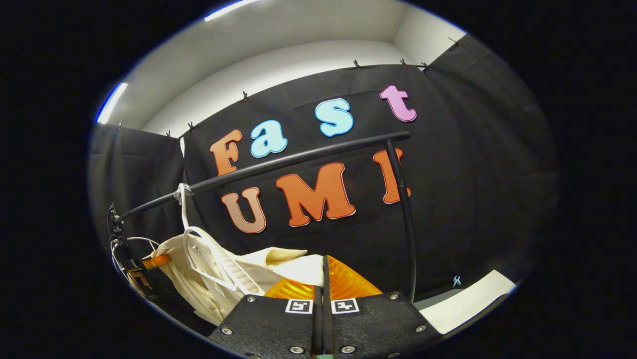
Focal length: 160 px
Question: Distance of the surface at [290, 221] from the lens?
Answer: about 85.8 centimeters

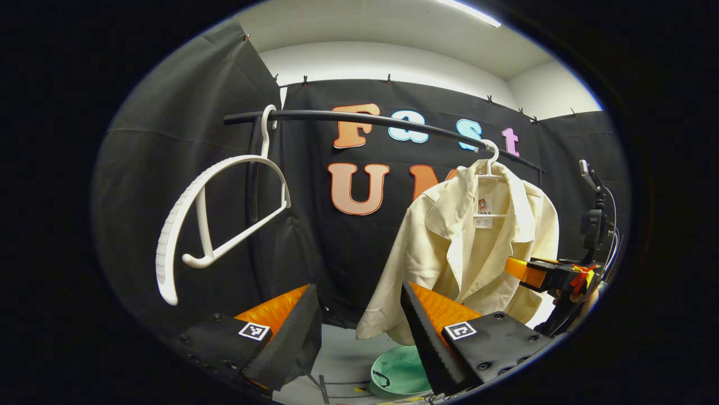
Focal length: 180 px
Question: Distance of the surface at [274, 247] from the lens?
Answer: about 88.1 centimeters

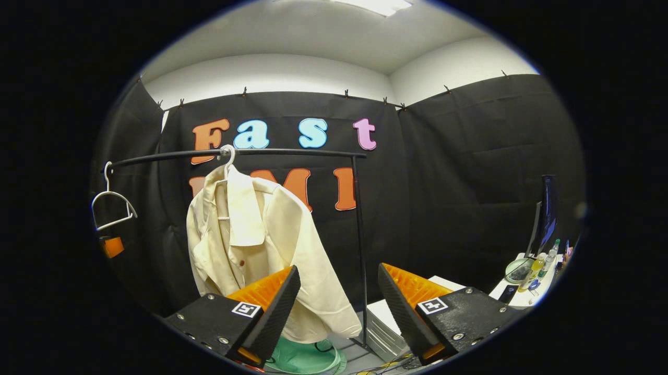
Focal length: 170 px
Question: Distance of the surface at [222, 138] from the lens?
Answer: about 87.8 centimeters

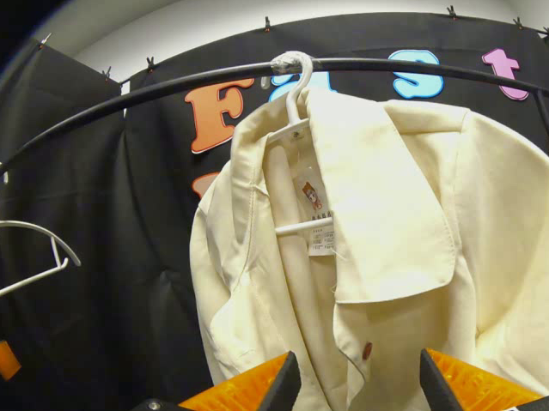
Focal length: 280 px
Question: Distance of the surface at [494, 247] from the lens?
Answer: about 13.6 centimeters

